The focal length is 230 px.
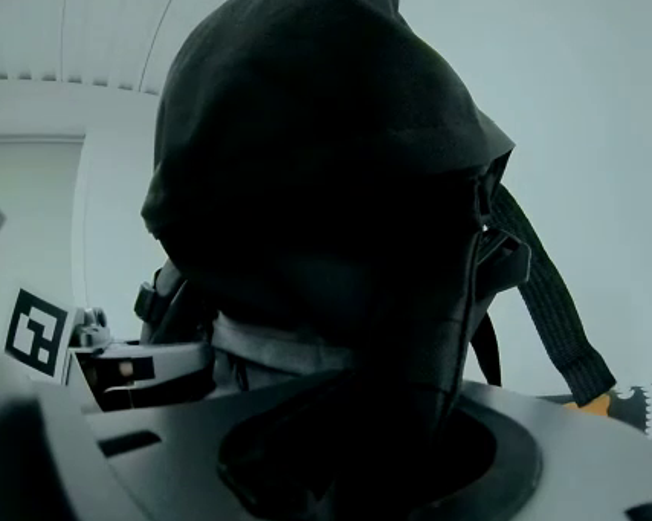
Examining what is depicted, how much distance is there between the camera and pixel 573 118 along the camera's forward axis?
0.307 meters

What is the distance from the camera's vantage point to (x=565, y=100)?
12.18 inches

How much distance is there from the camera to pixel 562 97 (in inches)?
12.33

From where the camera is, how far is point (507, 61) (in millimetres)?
388

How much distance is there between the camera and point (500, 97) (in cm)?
43.0

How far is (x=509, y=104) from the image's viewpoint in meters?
0.419

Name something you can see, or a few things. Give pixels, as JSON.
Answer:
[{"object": "loose black strap", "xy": [553, 323]}]
